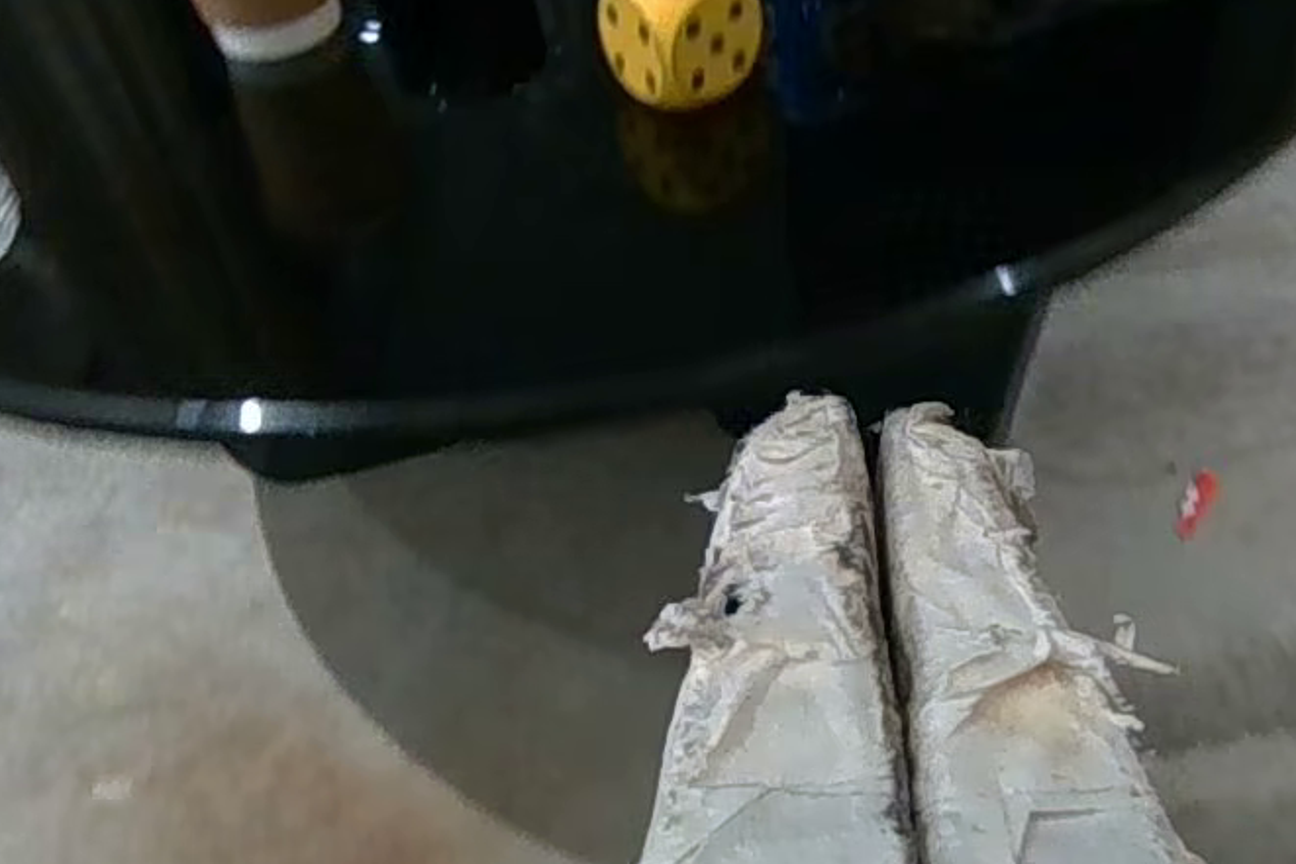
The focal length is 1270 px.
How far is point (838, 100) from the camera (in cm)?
51.7
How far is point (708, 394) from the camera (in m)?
0.424
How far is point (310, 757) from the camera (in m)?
0.811
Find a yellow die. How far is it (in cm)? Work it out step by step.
Pixel: (679, 10)
Edge pixels: (598, 22), (761, 22)
Size in the image = 761 − 598 = 163 px
Actual size ≈ 6.5 cm
Depth = focal length × actual size ÷ size in the image = 1270 × 6.5 ÷ 163 = 50.6 cm
